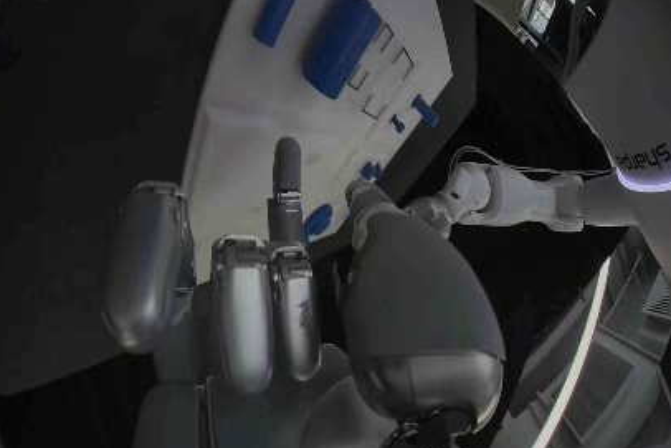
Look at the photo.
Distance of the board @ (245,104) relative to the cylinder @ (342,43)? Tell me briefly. The cylinder @ (342,43) and the board @ (245,104) are 7.8 cm apart.
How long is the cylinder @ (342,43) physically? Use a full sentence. The true length of the cylinder @ (342,43), not its pixel size, is 6.0 cm.
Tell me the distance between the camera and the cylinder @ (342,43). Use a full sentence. From the viewpoint of this photo, the cylinder @ (342,43) is 13.2 cm away.
